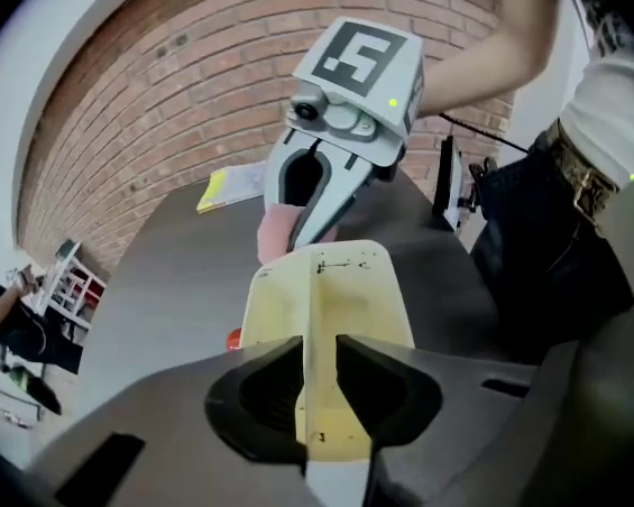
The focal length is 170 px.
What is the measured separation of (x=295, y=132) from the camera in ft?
0.437

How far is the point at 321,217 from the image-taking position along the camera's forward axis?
5.38 inches

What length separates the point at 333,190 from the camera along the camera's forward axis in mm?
130

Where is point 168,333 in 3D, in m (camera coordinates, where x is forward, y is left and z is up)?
(0.195, 0.225, -0.122)

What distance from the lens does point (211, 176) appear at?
17.98 inches

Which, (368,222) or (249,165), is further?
(249,165)

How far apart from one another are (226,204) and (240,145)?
23.2 centimetres

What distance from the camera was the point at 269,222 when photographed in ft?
0.431

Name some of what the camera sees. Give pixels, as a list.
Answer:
- box [331, 288]

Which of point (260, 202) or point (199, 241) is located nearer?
point (199, 241)

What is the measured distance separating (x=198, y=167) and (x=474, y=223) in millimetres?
1255

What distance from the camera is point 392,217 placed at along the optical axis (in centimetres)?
28.2

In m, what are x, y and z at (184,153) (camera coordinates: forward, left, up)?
(0.432, 0.441, 0.335)

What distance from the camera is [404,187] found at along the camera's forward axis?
333mm

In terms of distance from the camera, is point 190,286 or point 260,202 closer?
point 190,286

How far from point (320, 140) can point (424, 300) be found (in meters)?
0.211

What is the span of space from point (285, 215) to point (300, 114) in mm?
81

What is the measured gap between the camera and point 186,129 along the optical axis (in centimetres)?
37.7
